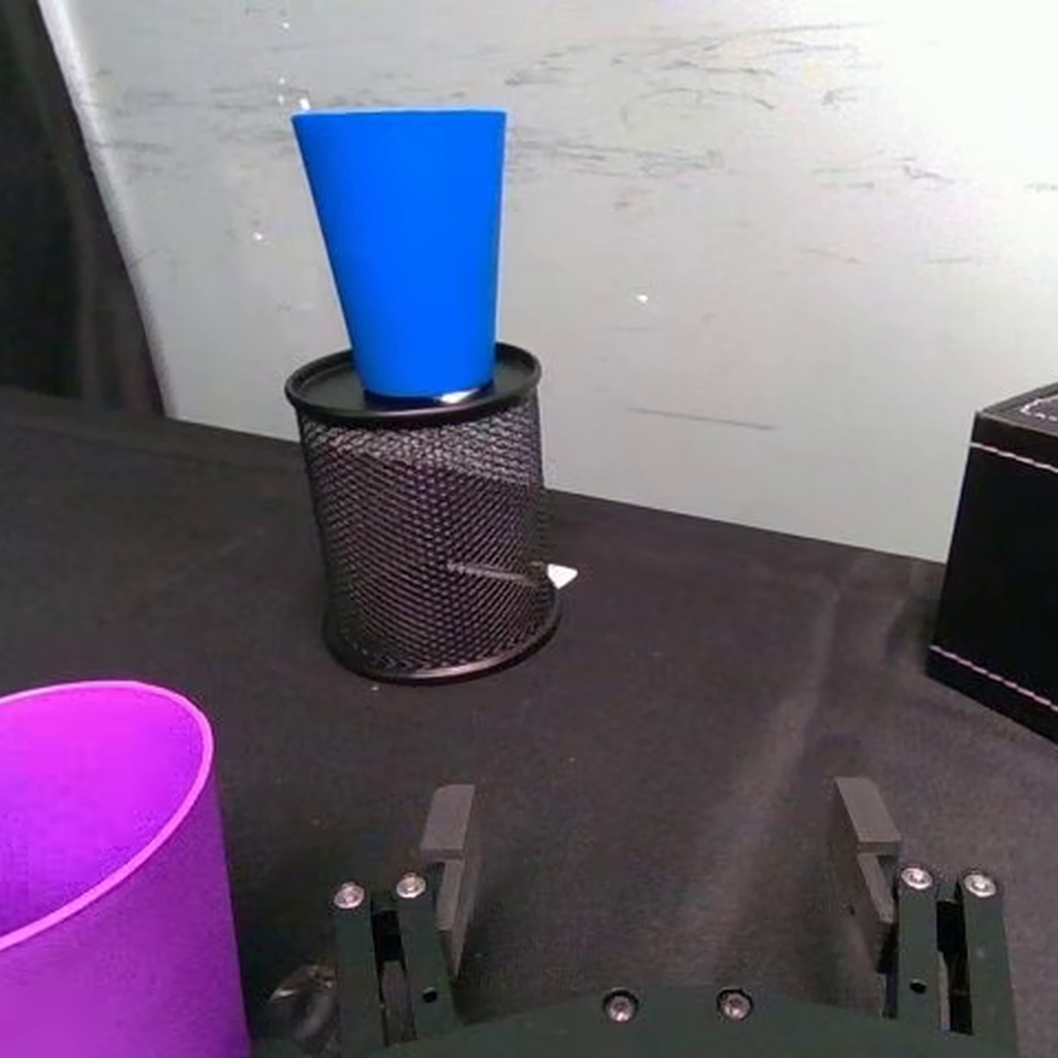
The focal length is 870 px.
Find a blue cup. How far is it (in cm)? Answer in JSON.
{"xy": [404, 181], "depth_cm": 24.0}
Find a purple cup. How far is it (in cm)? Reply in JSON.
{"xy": [60, 926], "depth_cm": 11.1}
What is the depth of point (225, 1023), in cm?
15.4
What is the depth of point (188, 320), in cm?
93.4
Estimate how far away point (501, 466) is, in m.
0.277
